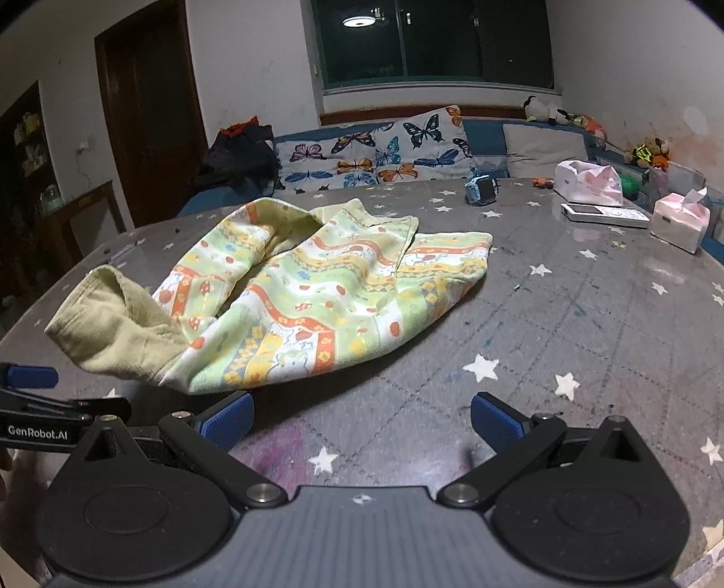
### Does this frame include the white remote? Write 1 for yes and 0 for no.
1

### Pick the nearer of pixel (x=221, y=40) and pixel (x=518, y=59).
pixel (x=221, y=40)

### Is there a blue watch in view? Write 1 for yes and 0 for no.
1

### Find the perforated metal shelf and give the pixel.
not visible

### camera to pixel (x=422, y=87) distance pls
(Unit: m) Number only.
2.16

